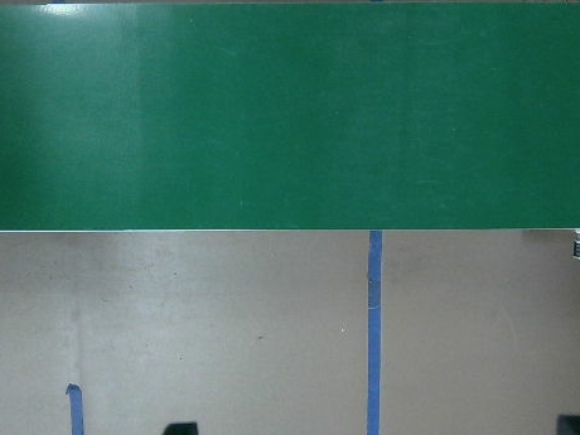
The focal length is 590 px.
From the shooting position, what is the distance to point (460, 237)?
46.1cm

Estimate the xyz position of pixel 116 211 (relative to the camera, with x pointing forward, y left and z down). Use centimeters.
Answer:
(39.9, 11.5, -0.4)

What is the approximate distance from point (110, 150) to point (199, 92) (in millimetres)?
71

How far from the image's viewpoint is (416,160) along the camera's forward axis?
1.256ft

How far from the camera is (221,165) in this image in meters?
0.39

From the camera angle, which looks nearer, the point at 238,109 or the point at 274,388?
the point at 238,109

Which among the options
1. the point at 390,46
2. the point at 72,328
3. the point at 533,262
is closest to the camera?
the point at 390,46

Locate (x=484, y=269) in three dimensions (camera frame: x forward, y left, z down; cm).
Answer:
(46.3, -15.7, 4.2)

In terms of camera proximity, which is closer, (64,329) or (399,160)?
(399,160)

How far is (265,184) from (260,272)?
0.354ft

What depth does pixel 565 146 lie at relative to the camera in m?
0.38

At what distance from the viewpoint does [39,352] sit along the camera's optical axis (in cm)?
49.5

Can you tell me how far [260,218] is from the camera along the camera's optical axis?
0.39 meters

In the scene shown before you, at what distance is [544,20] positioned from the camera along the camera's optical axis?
0.37 m

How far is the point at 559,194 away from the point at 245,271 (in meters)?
0.24

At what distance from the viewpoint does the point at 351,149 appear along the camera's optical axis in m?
0.39

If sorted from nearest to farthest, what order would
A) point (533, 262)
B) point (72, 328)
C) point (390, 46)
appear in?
point (390, 46) < point (533, 262) < point (72, 328)

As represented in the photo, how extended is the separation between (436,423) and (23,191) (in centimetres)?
36.2

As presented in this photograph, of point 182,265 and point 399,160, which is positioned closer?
point 399,160

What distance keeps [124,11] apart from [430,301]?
309mm

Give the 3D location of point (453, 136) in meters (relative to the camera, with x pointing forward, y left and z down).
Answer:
(0.380, -0.107, -0.053)

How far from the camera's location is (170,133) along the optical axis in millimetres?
392

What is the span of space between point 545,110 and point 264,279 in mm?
245
